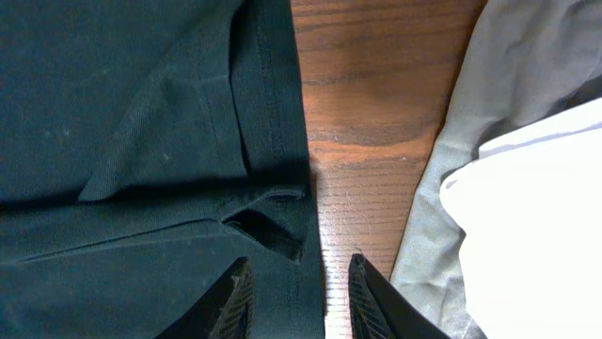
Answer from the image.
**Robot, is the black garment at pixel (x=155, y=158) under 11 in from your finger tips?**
Yes.

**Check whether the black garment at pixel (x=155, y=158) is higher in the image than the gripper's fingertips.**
Yes.

